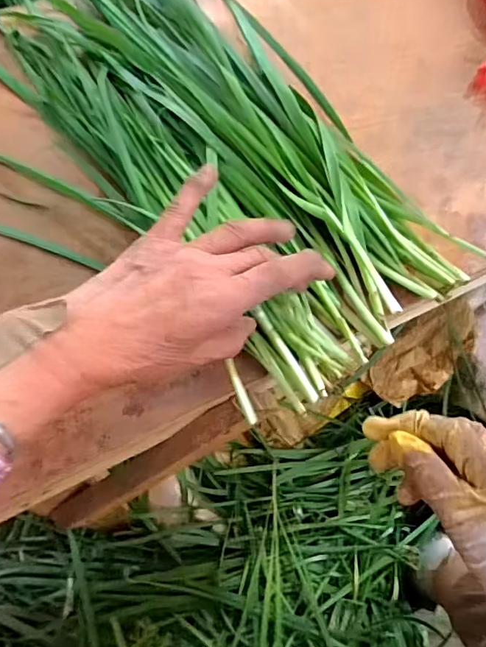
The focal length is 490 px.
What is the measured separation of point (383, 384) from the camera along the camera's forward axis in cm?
66.6

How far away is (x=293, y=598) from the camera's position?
0.521 meters

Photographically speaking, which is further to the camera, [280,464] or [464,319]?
[464,319]

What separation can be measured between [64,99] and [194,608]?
503 millimetres

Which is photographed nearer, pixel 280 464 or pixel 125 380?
pixel 125 380

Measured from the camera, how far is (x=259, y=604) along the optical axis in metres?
0.491

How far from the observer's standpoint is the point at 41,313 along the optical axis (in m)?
0.229

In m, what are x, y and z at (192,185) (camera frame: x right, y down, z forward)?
(-0.027, -0.074, 0.286)

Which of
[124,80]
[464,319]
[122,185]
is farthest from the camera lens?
[464,319]

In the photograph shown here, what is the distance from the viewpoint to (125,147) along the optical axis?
384mm

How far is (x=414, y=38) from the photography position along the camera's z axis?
49.9 centimetres

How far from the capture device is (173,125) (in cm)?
38.6

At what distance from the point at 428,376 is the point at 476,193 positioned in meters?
0.333

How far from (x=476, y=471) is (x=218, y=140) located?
285 mm

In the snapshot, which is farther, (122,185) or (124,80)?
(124,80)

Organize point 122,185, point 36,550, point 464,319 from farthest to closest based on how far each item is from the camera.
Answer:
point 464,319, point 36,550, point 122,185

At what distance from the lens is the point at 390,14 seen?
51.9 cm

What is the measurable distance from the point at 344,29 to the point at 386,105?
4.38 inches

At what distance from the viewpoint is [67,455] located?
0.293m

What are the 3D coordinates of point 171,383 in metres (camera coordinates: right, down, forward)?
(-0.045, 0.041, 0.317)

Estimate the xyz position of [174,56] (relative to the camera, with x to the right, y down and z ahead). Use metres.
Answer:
(-0.054, -0.214, 0.434)

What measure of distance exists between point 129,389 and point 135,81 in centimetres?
25.2

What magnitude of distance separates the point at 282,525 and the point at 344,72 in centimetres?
47.3
